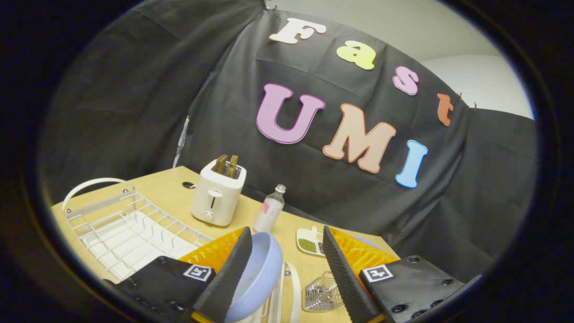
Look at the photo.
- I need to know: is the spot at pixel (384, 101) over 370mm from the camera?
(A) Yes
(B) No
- (A) Yes
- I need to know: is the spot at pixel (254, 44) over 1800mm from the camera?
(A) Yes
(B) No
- (B) No
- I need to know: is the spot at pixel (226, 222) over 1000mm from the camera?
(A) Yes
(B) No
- (B) No
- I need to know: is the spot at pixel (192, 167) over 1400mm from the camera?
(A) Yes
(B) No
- (B) No
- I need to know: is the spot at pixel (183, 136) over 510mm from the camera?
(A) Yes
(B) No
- (A) Yes
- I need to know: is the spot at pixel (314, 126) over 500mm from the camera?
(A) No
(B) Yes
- (B) Yes
